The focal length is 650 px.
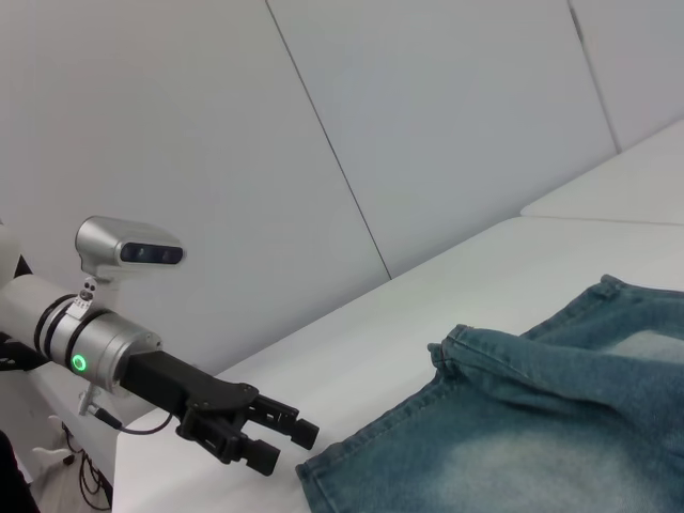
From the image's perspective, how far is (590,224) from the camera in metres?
0.757

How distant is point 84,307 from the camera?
1.654 ft

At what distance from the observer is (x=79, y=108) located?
753mm

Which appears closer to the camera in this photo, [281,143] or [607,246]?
[607,246]

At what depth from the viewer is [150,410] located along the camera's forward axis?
81.3 cm

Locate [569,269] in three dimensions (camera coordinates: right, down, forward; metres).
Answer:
(0.224, 0.012, 0.660)

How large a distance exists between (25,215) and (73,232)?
0.178ft

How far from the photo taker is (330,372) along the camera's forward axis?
67.0cm

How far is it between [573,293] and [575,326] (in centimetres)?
8.2

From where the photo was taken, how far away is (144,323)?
0.820 meters

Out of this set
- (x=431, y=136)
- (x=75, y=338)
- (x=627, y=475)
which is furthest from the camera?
(x=431, y=136)

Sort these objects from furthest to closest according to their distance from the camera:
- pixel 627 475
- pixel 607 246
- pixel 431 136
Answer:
pixel 431 136 → pixel 607 246 → pixel 627 475

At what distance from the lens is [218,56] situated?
79.0 centimetres

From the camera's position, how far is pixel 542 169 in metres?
0.951

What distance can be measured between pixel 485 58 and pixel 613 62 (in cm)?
20.8

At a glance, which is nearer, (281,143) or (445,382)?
(445,382)

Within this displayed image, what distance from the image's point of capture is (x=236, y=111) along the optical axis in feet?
2.652

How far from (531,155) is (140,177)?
0.542m

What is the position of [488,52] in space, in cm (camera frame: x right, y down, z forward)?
(19.3, -28.2, 89.6)

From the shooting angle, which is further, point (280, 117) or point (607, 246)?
point (280, 117)

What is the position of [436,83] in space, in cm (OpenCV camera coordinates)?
(11.9, -23.7, 88.2)

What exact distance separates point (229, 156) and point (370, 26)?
24.9cm

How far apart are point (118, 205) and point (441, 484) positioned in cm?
54.3
